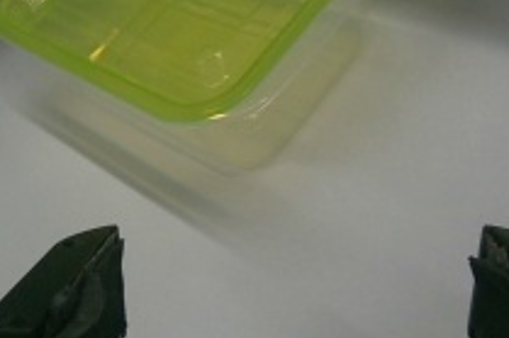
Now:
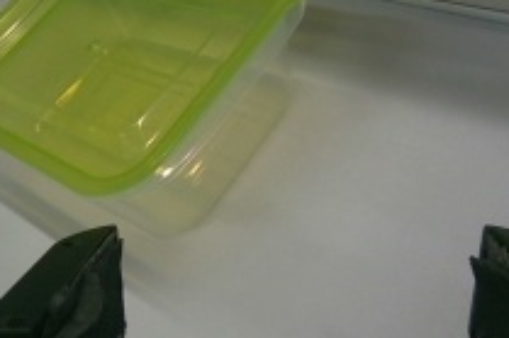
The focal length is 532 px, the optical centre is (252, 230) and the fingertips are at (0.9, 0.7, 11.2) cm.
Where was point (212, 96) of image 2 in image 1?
[291, 40]
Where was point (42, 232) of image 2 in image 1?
[95, 164]
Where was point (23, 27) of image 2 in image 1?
out of view
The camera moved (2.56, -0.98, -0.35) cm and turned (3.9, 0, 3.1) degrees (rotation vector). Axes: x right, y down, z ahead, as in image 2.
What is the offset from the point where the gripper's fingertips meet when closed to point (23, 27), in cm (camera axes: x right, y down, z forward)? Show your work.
Match in image 1: out of view, so can't triangulate
Estimated depth ~ 24.7 cm
Right of the camera = (x - centre x) * depth / focal length = (23 - 252) * 24.7 / 532 = -10.6 cm
Down from the camera = (y - centre y) * depth / focal length = (27 - 230) * 24.7 / 532 = -9.4 cm
From the fingertips = (right, down, depth) - fingertips = (-10.6, -9.4, 24.7) - (0.9, 0.7, 11.2) = (-11.5, -10.1, 13.5) cm
Between the fingers? no
